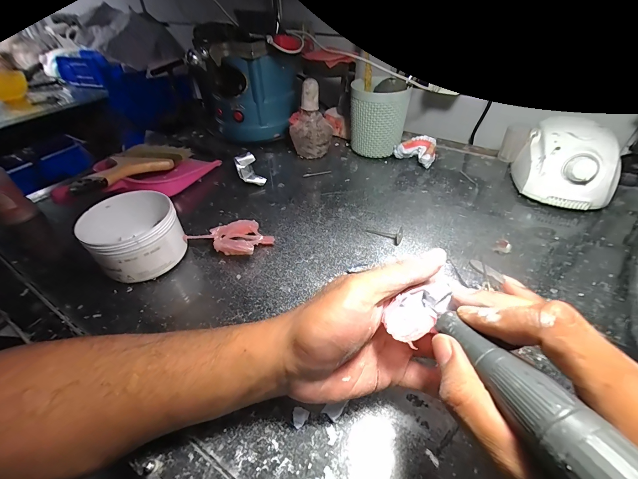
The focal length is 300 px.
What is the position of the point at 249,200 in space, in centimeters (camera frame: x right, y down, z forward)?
(-10.1, -5.7, 43.0)

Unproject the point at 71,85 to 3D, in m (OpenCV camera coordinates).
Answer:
(-0.688, -0.430, 0.822)

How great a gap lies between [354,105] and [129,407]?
18.35 inches

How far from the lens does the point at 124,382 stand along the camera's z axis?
178 mm

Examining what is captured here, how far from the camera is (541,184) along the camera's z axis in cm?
39.3

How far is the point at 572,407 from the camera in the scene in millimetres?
110

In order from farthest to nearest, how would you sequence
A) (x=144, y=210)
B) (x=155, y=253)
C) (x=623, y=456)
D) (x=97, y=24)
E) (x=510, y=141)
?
(x=97, y=24)
(x=510, y=141)
(x=144, y=210)
(x=155, y=253)
(x=623, y=456)

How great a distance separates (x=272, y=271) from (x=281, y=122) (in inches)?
13.78

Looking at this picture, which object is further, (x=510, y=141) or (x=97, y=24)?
(x=97, y=24)

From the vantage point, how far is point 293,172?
49.5 cm

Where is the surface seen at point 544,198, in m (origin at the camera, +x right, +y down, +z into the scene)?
(0.301, -0.056, 0.395)

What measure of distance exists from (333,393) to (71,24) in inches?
49.12

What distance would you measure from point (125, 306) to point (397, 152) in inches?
17.30

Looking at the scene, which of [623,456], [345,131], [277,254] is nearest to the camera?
[623,456]

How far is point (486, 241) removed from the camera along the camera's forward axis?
0.357 metres

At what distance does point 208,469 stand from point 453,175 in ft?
1.547

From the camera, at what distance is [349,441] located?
20.9 centimetres

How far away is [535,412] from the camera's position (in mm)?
114

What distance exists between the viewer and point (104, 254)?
0.284 m

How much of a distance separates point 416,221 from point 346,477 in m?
0.286

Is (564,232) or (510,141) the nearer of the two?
(564,232)

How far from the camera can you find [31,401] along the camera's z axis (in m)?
0.172

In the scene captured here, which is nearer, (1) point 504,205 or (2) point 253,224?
(2) point 253,224
